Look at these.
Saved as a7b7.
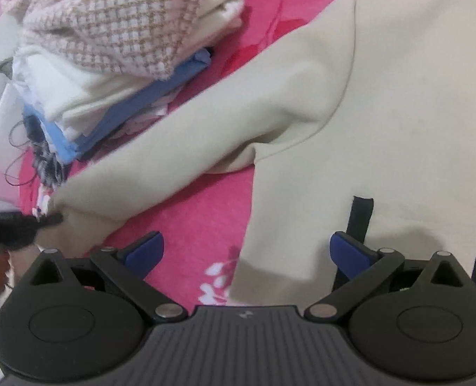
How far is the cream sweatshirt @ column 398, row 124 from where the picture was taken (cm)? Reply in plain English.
Looks like 14 centimeters.

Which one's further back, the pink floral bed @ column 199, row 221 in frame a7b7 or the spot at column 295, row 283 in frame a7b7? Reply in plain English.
The pink floral bed @ column 199, row 221 in frame a7b7 is deeper.

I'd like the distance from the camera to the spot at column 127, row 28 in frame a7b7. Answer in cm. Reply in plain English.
Estimated at 20 centimeters.

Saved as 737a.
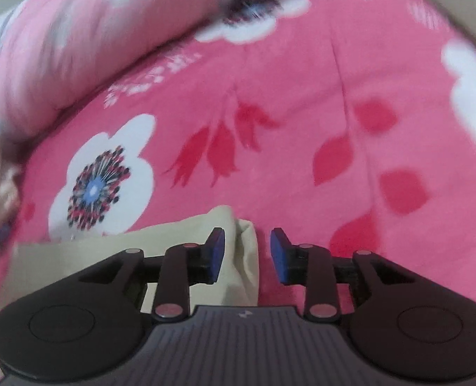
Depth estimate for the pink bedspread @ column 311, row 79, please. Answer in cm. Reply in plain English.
29 centimeters.

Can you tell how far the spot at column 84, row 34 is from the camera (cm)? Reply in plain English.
Its depth is about 31 centimeters.

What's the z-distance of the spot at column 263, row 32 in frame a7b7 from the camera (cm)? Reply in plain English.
Its depth is about 24 centimeters.

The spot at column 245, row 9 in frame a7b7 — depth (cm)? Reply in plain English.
The spot at column 245, row 9 in frame a7b7 sits about 26 centimeters away.

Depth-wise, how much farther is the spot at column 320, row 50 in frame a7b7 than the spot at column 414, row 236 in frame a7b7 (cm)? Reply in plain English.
Just about 4 centimeters.

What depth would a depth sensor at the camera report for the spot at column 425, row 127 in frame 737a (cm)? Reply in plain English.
Roughly 21 centimeters from the viewpoint.

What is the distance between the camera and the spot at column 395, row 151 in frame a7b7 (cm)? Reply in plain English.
Somewhere near 14 centimeters.

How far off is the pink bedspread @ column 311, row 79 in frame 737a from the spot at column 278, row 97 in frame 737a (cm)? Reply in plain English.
Around 5 centimeters, point to point.

